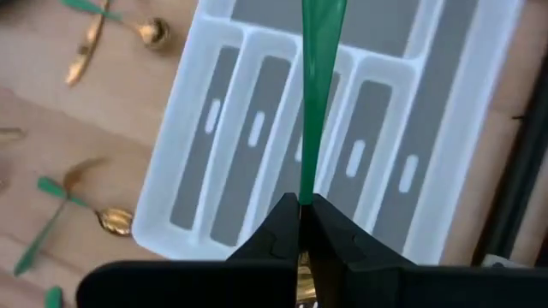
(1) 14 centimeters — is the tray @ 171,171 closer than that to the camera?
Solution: No
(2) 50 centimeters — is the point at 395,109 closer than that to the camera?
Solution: Yes
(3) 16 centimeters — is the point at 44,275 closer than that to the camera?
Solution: No
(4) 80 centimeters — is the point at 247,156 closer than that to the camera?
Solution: Yes
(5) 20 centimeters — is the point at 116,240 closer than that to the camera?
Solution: No
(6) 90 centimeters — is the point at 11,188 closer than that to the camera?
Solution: Yes
